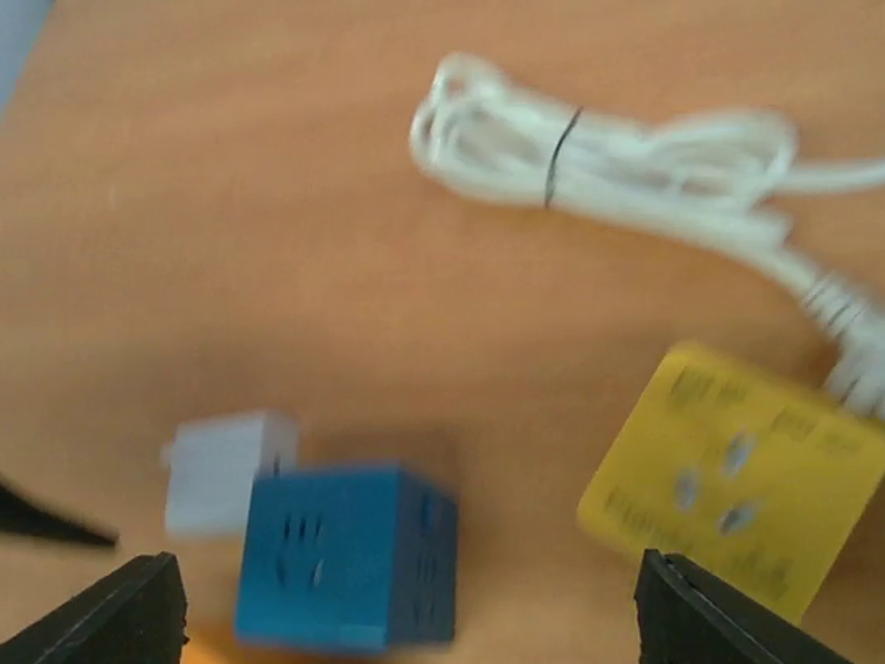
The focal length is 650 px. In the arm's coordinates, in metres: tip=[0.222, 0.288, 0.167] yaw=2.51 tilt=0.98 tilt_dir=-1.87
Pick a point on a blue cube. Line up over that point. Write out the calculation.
Blue cube: pixel (349, 563)
Where the gripper would land: (606, 635)
Gap right in the picture: about -0.068 m
Gap up in the picture: about 0.020 m
Picture right, in the arm's axes = (cos(yaw), sin(yaw)) = (cos(2.51), sin(2.51)) = (-0.807, 0.590)
Picture up, in the arm's axes = (-sin(yaw), cos(yaw)) = (-0.590, -0.807)
Move = gap right * picture right + gap up * picture up = -0.068 * (-0.807, 0.590) + 0.020 * (-0.590, -0.807) = (0.043, -0.056) m
Target = tip + move = (0.222, 0.288) + (0.043, -0.056) = (0.265, 0.232) m
Distance to move = sqrt(0.043^2 + (-0.056)^2) = 0.071 m
Lined up to begin with (within 0.02 m)? 0.071 >= 0.02, so no
